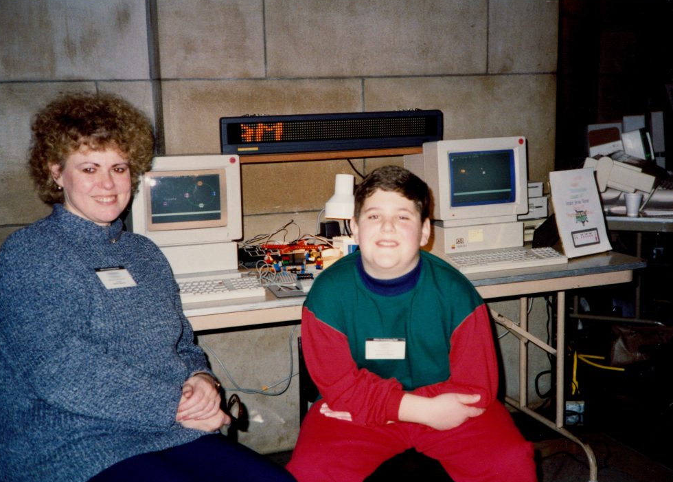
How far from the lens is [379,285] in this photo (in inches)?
72.8

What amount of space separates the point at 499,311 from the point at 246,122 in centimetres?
185

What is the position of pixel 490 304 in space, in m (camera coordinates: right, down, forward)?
(0.90, 0.37, 3.46)

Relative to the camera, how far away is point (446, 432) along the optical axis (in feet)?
5.93

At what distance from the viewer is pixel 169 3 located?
276cm

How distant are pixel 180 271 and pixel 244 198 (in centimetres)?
62

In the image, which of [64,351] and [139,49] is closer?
[64,351]

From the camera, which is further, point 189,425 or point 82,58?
point 82,58

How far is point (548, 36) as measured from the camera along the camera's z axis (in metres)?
3.38

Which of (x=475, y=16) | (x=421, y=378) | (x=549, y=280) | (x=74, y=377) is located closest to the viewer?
(x=74, y=377)

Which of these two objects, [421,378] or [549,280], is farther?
[549,280]

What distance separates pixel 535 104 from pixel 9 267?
2862mm

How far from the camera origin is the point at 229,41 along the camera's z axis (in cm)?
289

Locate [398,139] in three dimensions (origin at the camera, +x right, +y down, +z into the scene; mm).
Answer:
(301, -489, 2883)

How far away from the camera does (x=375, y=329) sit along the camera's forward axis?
1863mm

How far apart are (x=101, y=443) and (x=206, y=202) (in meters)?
1.23

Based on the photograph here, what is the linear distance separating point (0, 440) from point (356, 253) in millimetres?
1173

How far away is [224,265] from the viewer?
2.66 m

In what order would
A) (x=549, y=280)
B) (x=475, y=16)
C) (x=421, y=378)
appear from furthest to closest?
(x=475, y=16) → (x=549, y=280) → (x=421, y=378)

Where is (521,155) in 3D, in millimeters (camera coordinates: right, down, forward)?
(907, -421, 2918)

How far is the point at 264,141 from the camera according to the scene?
106 inches

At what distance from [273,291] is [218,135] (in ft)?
3.16

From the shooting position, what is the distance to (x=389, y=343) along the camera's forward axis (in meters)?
1.85
